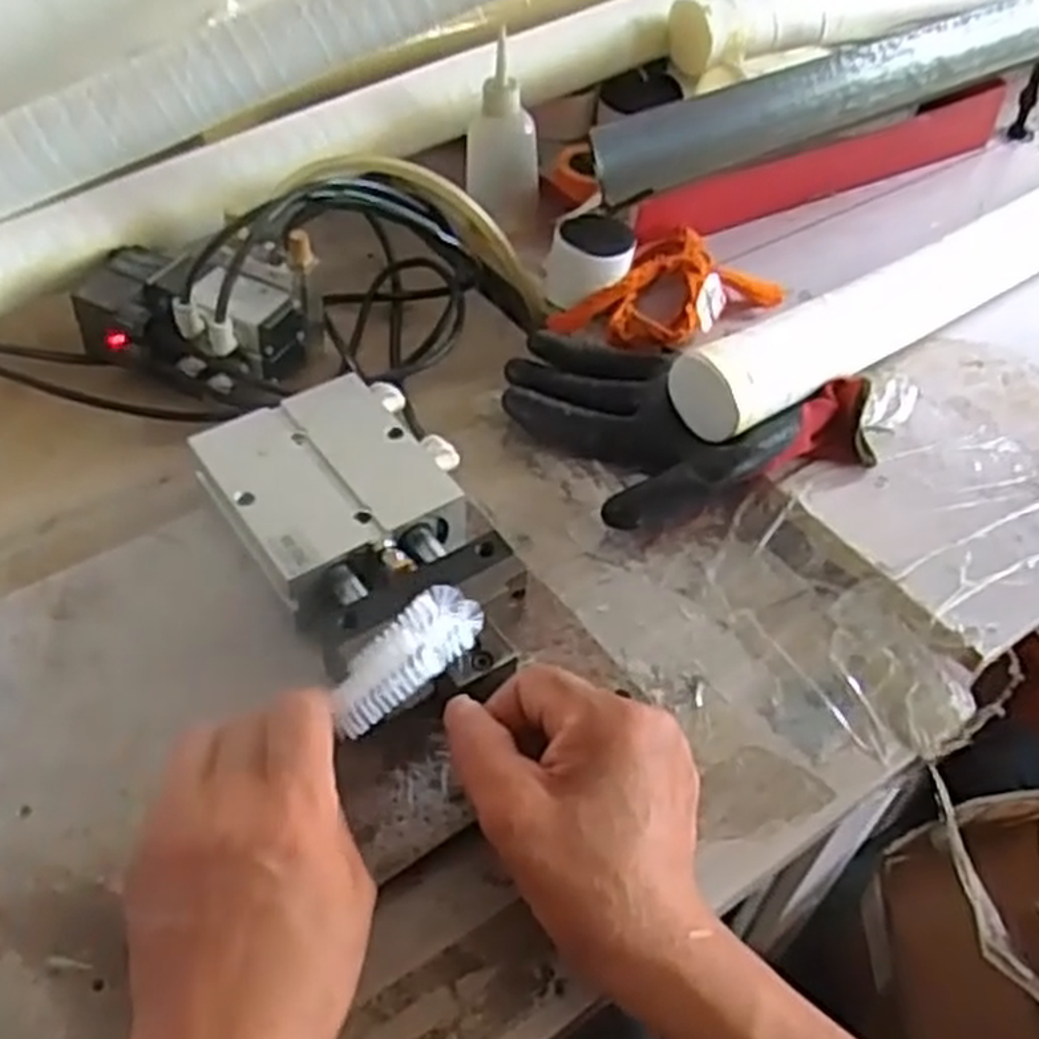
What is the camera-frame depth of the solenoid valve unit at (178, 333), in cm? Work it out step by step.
Opposite edges: (75, 319), (319, 319)
Actual size across the view ≈ 14.1 cm
Size in the image = 319 - 75 = 244 px
Focal length ≈ 1020 px
Distance from the camera = focal length × actual size / size in the image = 1020 × 14.1 / 244 = 58.9 cm
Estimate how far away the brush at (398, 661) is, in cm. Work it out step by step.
Opposite edges: (334, 723), (477, 602)
Actual size across the view ≈ 7.5 cm
Size in the image = √((477 - 334)² + (723 - 602)²) = 187 px
Distance from the camera = focal length × actual size / size in the image = 1020 × 7.5 / 187 = 40.9 cm
